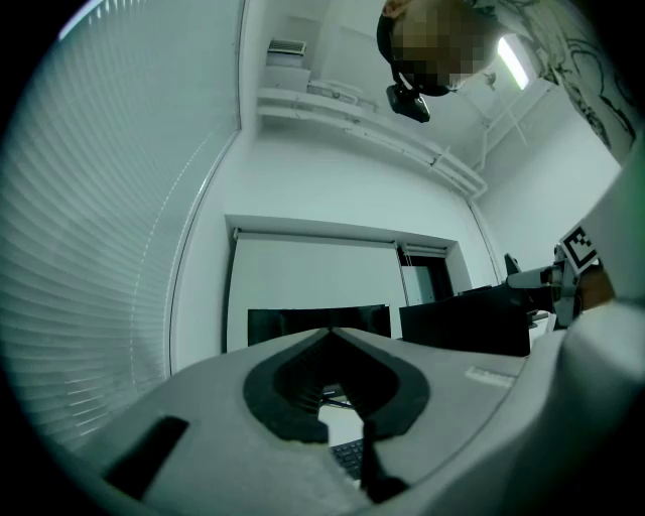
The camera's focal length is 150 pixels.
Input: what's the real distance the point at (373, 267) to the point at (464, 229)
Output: 155.3 centimetres.
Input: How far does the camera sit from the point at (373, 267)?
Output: 112.2 centimetres.
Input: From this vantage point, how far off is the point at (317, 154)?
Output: 127.8 centimetres.
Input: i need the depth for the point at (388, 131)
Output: 127.5 centimetres.
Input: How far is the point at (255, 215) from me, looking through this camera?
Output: 86.6 centimetres.
